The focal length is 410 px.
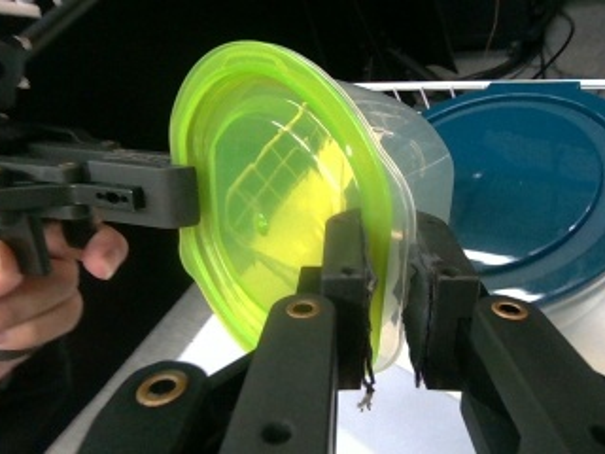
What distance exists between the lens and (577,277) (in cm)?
15.3

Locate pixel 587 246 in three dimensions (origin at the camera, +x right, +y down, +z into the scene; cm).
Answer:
(11.8, 0.8, 15.9)

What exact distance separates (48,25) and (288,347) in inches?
46.72

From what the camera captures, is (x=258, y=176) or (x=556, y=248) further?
(x=556, y=248)

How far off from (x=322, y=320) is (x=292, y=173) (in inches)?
2.69

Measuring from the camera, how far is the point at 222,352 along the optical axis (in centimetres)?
59.4

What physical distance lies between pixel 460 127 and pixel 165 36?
3.702 feet

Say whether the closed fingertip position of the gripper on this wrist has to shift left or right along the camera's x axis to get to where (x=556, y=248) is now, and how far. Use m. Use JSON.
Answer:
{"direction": "right", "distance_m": 0.089}

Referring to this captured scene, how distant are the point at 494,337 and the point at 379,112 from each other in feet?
0.273

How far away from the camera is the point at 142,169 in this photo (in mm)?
151

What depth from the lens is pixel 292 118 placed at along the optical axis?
0.118 metres

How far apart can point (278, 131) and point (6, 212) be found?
0.333ft

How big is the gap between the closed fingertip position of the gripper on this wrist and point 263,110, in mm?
54

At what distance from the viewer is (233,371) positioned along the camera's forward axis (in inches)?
2.60

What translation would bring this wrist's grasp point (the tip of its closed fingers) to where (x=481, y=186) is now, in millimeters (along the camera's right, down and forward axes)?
(76, -28, 100)

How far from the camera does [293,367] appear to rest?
2.25 inches

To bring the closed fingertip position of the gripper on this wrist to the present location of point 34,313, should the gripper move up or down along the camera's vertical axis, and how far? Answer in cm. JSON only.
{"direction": "down", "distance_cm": 3.3}

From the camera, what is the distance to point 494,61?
1.843 metres

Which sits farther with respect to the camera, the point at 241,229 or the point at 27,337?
the point at 27,337

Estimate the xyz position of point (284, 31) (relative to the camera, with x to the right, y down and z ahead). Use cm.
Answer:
(-5.9, -67.7, 142.7)

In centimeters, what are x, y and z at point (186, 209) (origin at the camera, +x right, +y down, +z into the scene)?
(-4.2, -0.7, 15.6)

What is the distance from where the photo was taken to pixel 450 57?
72.73 inches

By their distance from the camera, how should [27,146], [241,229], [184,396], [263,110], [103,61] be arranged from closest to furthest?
[184,396] < [263,110] < [241,229] < [27,146] < [103,61]

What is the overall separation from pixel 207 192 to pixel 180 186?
0.038 feet

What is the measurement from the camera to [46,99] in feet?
3.351

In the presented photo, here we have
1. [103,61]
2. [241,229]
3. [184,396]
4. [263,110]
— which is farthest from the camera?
[103,61]
